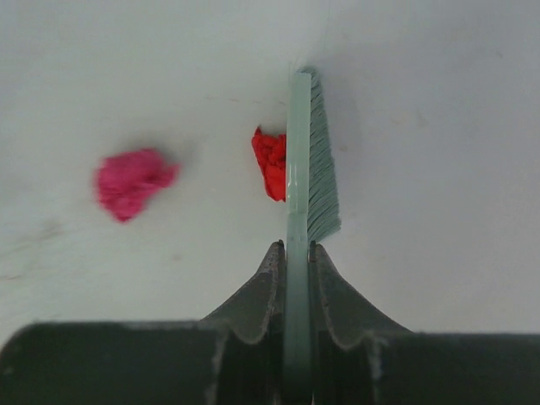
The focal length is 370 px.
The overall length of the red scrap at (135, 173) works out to 42 mm.
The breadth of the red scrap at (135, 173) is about 29 mm.
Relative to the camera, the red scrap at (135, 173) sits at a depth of 204 mm.
